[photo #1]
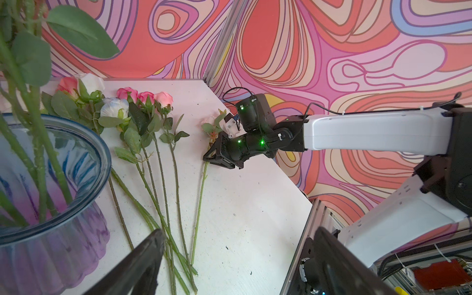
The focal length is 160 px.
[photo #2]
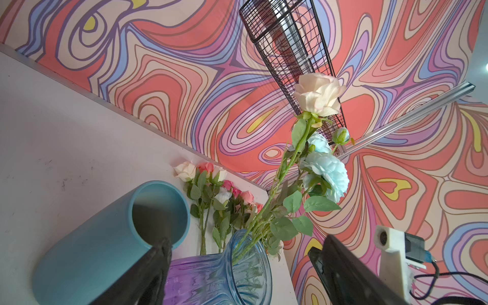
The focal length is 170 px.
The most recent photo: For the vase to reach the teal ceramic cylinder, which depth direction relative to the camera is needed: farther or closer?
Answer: Closer
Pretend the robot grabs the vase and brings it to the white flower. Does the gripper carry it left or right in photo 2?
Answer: Right
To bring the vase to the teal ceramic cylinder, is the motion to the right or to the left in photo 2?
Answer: Left
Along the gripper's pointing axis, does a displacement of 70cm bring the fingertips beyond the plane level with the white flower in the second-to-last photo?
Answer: Yep
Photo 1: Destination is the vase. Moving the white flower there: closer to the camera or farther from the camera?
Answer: Closer
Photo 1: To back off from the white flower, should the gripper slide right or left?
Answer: Right
